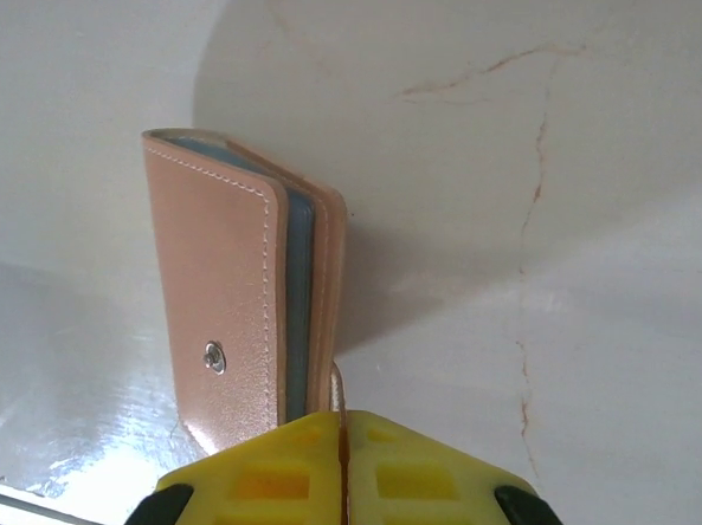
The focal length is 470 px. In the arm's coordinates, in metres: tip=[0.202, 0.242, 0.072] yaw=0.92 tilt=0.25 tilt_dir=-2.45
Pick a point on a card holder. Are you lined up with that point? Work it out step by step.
Card holder: pixel (251, 233)
Going straight down, the gripper lands at: (390, 301)
Gap right in the picture ≈ -0.024 m
Gap up in the picture ≈ 0.037 m
Picture right, in the arm's axes = (cos(yaw), sin(yaw)) = (cos(0.92), sin(0.92)) = (0.606, 0.796)
Picture up, in the arm's axes = (-sin(yaw), cos(yaw)) = (-0.796, 0.606)
Move = gap right · picture right + gap up · picture up = -0.024 · (0.606, 0.796) + 0.037 · (-0.796, 0.606) = (-0.044, 0.003) m
Target = tip + move = (0.202, 0.242) + (-0.044, 0.003) = (0.158, 0.245) m
Length of the move = √((-0.044)² + 0.003²) = 0.044 m
Lined up (within 0.02 m)? 0.044 ≥ 0.02, so no
